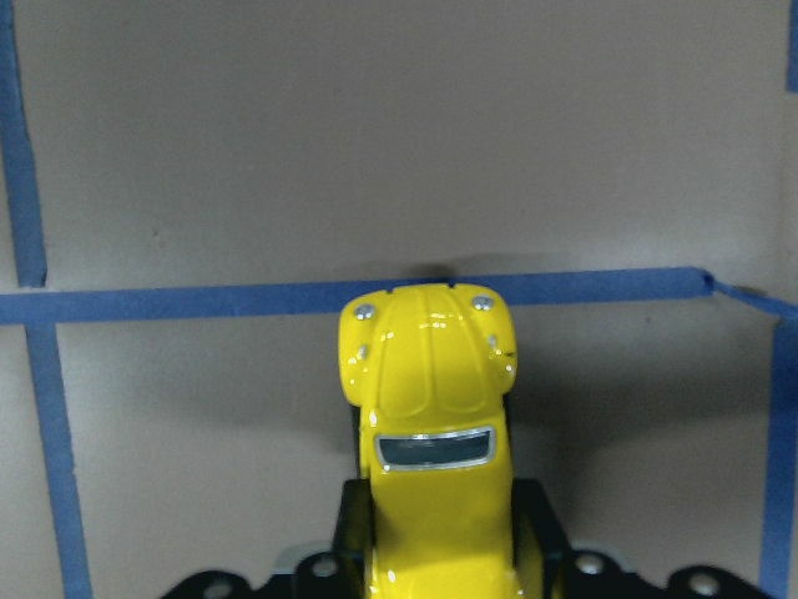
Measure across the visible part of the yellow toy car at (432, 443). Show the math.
Physical size ≈ 4.0 cm
Endpoints: (358, 446), (508, 440)
Size in the image = √((508 − 358)² + (446 − 440)²) = 150 px
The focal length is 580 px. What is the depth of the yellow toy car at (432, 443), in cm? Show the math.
Distance = focal length × physical size ÷ size in the image = 580 × 4.0 ÷ 150 = 15.5 cm
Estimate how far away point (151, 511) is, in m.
0.199
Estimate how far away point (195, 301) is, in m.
0.187
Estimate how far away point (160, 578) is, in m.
0.203
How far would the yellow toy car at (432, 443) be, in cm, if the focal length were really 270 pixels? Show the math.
Distance = focal length × physical size ÷ size in the image = 270 × 4.0 ÷ 150 = 7.2 cm
